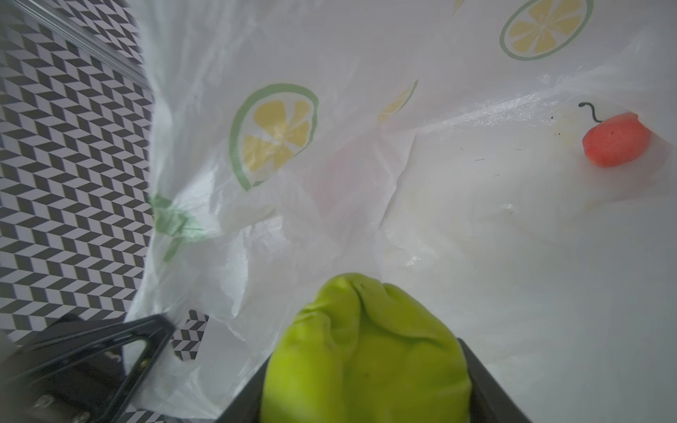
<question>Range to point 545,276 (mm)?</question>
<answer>approx. 218 mm</answer>
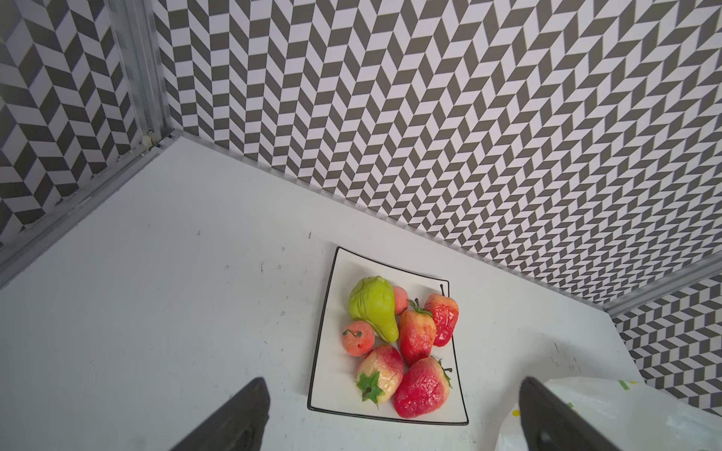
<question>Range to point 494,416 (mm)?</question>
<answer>approx. 393 mm</answer>
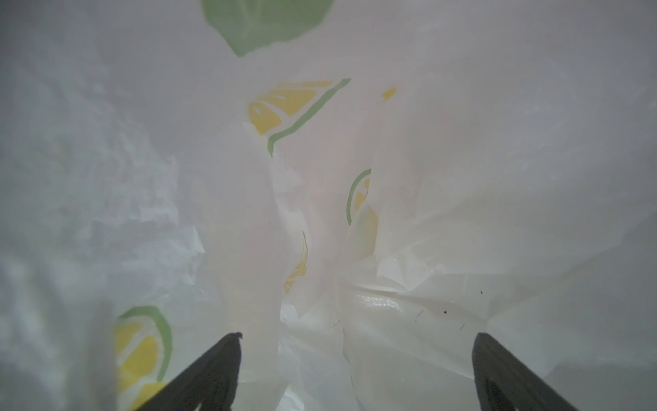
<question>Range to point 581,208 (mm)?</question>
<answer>approx. 120 mm</answer>
